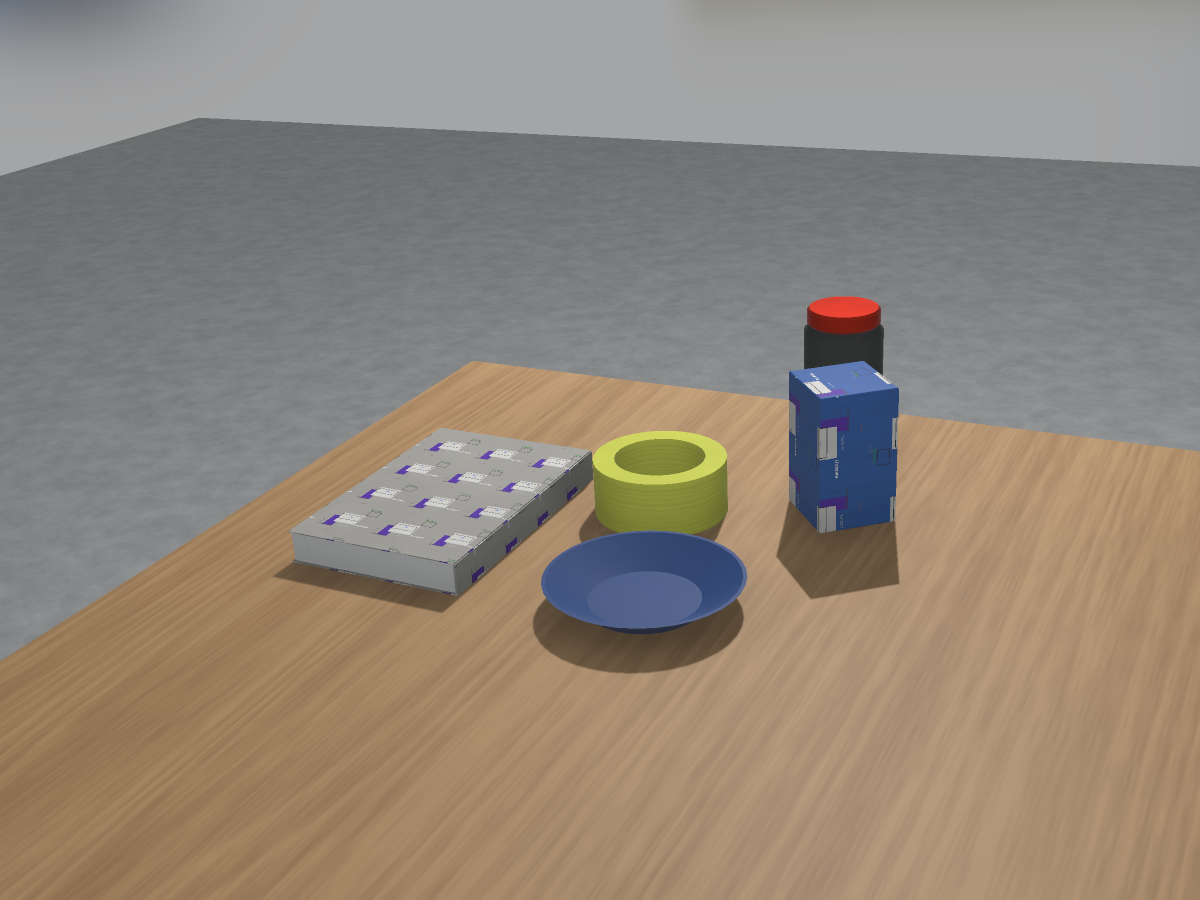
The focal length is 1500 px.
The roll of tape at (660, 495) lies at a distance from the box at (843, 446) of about 150 mm.
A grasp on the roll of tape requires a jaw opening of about 108 mm.
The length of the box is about 133 mm.
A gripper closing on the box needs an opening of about 89 mm.
